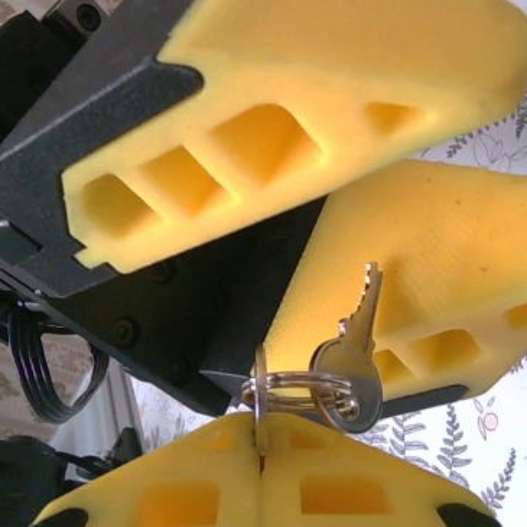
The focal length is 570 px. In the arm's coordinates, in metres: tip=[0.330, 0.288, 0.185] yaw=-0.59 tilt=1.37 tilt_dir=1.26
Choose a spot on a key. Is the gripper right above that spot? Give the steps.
Key: pixel (344, 357)
Spot straight below the gripper: right of the image
Error right in the image ~ 0.016 m, after correcting for the viewing angle (in raw pixels, the point is left of the landing spot)
Error up in the image ~ 0.011 m
Image right, in the arm's axes = (cos(yaw), sin(yaw)) = (cos(-0.59), sin(-0.59)) = (0.831, -0.556)
Image up, in the arm's axes = (-sin(yaw), cos(yaw)) = (0.556, 0.831)
Move = error right * image right + error up * image up = 0.016 * (0.831, -0.556) + 0.011 * (0.556, 0.831) = (0.019, 0.000) m
Goal = tip + move = (0.330, 0.288) + (0.019, 0.000) = (0.349, 0.288) m
Distance to move = sqrt(0.019**2 + 0.000**2) = 0.019 m
Lined up (within 0.02 m)? 0.019 < 0.02, so yes
